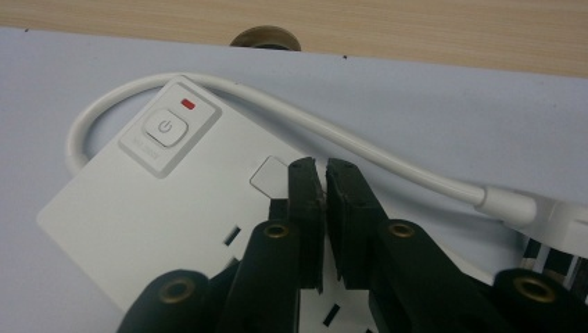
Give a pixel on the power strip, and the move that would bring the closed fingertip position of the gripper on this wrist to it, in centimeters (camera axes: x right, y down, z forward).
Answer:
(174, 208), offset (-5.5, 1.0, 0.3)

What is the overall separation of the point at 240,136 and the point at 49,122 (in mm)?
119

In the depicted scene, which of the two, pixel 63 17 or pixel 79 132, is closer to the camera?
pixel 79 132

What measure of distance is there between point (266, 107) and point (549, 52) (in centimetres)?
18.5

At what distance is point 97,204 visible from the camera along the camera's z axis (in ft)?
0.39

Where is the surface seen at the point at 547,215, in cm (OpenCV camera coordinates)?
(8.7, 1.7, 10.2)

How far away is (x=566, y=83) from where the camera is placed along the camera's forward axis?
0.15 m

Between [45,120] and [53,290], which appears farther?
[45,120]

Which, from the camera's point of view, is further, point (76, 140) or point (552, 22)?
point (552, 22)

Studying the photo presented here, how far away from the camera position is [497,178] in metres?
0.14

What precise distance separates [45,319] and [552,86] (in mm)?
261

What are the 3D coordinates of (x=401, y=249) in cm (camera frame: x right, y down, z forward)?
(2.2, 1.7, 6.3)

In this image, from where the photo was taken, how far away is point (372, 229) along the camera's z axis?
7.2cm

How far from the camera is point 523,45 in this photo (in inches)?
7.54

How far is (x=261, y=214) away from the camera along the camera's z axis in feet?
0.37

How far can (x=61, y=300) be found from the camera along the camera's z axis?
0.13 metres

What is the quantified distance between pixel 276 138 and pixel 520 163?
0.375 ft

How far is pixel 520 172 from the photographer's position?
138mm
